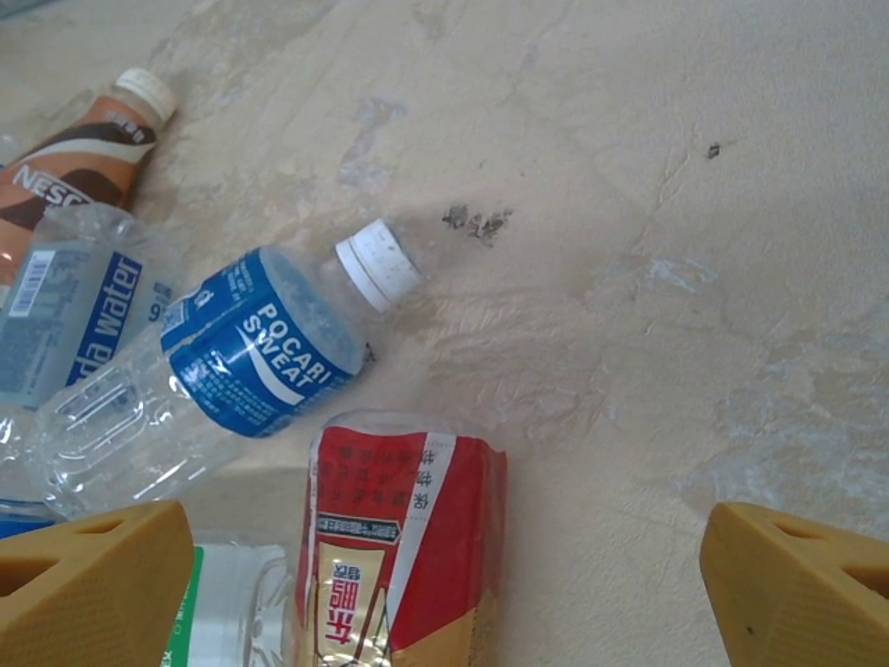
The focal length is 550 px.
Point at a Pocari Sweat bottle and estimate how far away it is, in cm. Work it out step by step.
Location: (264, 341)
Endpoints: (41, 496), (399, 244)
Size in the image = sqrt((399 - 41)^2 + (496 - 244)^2) = 438 px
True size ≈ 16.0 cm
Distance = focal length * true size / size in the image = 550 * 16.0 / 438 = 20.1 cm
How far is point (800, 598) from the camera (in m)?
0.069
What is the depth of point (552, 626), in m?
0.178
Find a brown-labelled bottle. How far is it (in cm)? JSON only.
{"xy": [90, 163], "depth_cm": 29.7}
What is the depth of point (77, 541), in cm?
7.6
